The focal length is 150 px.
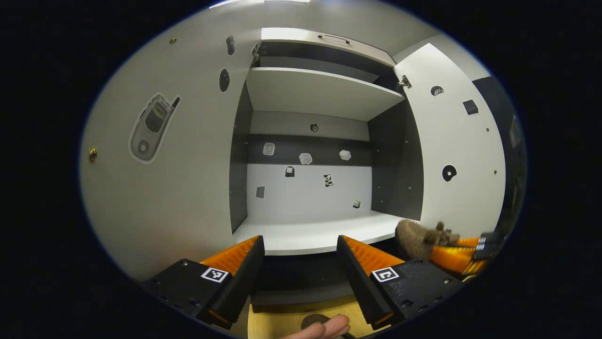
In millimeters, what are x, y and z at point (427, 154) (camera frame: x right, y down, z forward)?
(332, -53, 287)

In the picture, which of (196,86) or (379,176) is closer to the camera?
(196,86)

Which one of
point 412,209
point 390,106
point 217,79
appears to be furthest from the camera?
point 390,106

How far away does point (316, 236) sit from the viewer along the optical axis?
12.33 inches

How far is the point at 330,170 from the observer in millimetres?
528

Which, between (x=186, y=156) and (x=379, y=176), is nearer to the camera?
(x=186, y=156)

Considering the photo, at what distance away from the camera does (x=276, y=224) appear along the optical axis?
0.406 meters

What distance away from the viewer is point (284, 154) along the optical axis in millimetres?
499

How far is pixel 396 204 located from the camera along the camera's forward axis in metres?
0.416

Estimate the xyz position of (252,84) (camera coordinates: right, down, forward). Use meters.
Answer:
(-0.132, -0.274, 0.332)

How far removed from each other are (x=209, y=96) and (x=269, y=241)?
302 millimetres

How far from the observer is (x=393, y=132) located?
422 millimetres

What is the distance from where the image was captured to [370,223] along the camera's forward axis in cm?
37.7

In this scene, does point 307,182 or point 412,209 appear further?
point 307,182

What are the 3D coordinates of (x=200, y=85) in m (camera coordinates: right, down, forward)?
(-0.095, -0.094, 0.096)

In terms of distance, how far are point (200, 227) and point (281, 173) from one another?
385 millimetres

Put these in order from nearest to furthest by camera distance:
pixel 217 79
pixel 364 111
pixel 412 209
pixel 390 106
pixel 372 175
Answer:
pixel 217 79 → pixel 412 209 → pixel 390 106 → pixel 364 111 → pixel 372 175

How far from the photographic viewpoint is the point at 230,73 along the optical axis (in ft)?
0.521

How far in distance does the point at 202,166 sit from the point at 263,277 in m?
0.410

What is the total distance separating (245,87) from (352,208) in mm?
591

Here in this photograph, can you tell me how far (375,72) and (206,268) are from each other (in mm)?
691

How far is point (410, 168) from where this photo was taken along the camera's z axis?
357 mm

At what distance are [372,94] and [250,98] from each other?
0.380 meters
